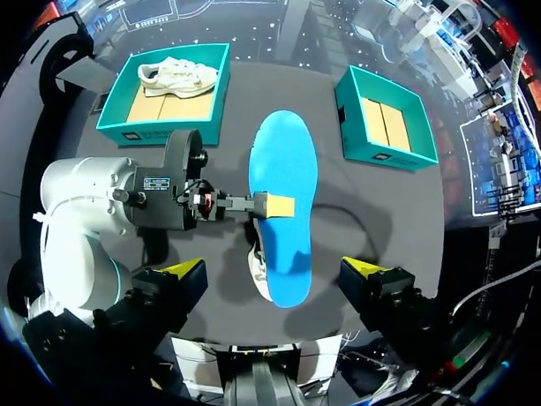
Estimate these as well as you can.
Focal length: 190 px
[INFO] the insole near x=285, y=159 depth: 8.8 in
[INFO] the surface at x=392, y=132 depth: 23.6 in
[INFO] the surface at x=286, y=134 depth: 9.0 in
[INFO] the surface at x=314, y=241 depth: 20.6 in
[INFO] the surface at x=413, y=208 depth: 23.3 in
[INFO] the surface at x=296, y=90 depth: 22.3 in
